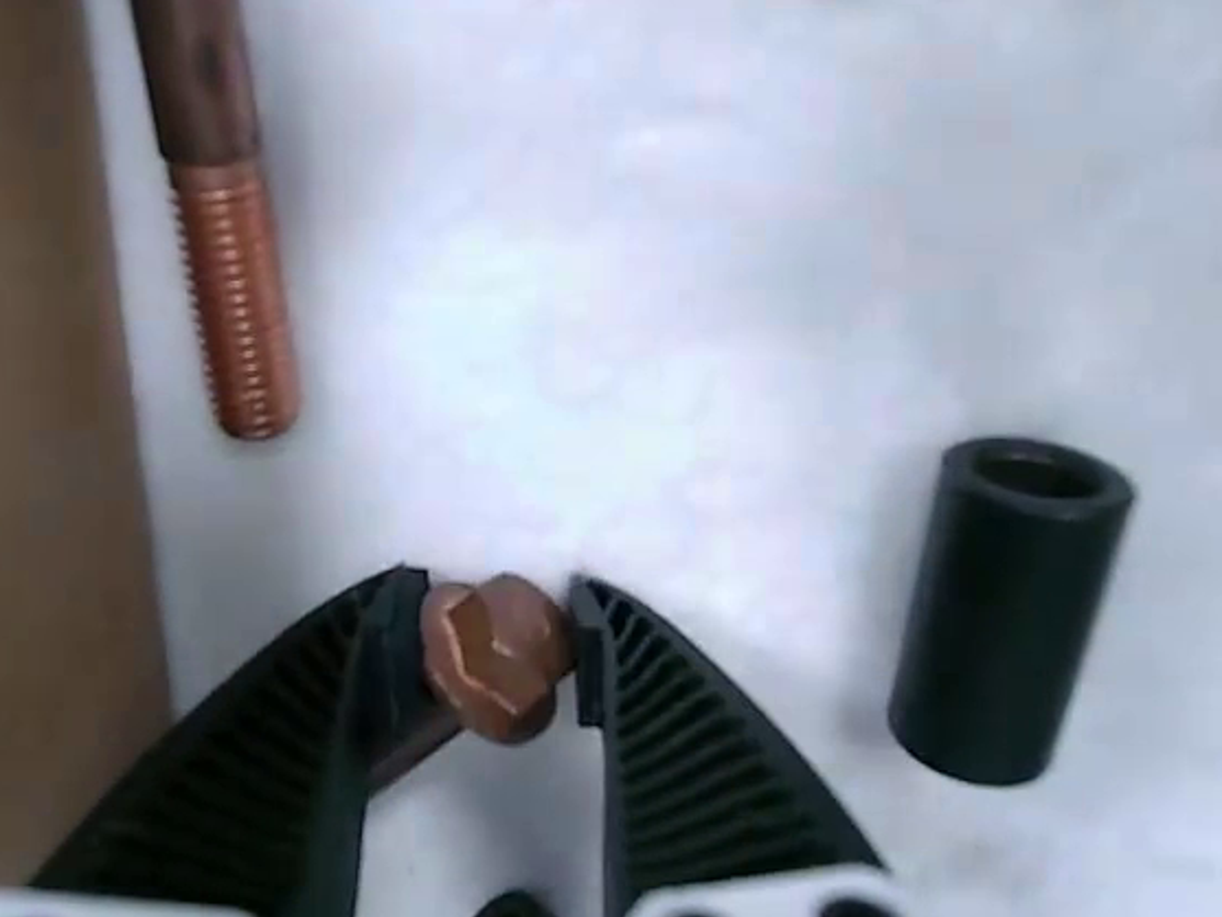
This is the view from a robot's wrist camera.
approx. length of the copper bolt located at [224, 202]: 3.2 cm
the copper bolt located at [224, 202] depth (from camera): 10.9 cm
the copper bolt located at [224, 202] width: 1.0 cm
